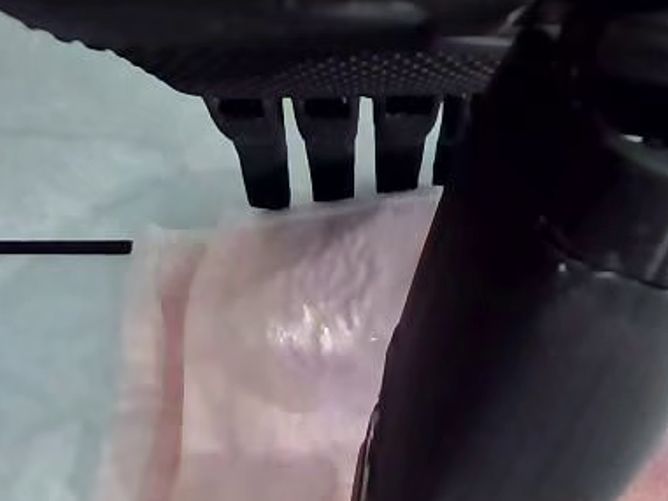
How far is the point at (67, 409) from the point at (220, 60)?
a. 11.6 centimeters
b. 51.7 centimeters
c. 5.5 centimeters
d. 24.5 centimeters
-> d
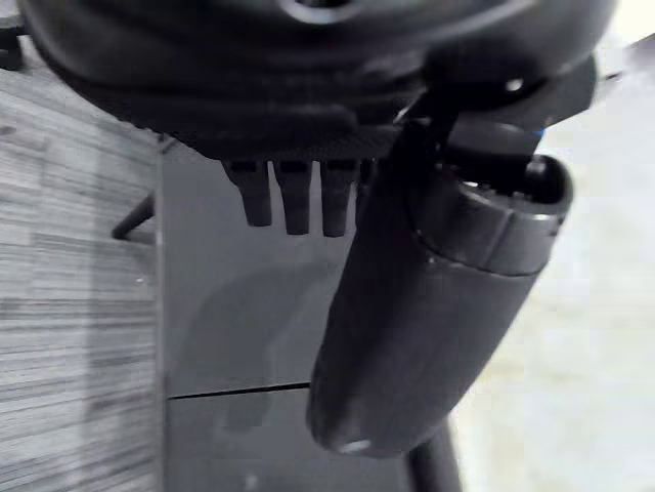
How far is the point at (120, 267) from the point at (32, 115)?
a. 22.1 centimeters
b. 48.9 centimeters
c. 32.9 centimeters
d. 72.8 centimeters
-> c
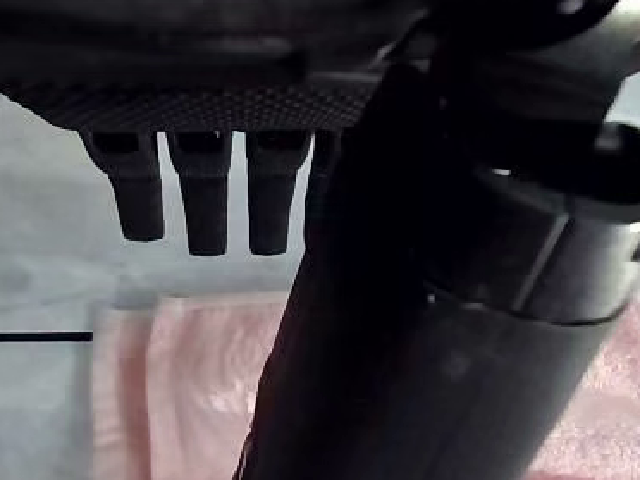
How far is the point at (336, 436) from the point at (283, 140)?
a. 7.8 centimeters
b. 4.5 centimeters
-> a
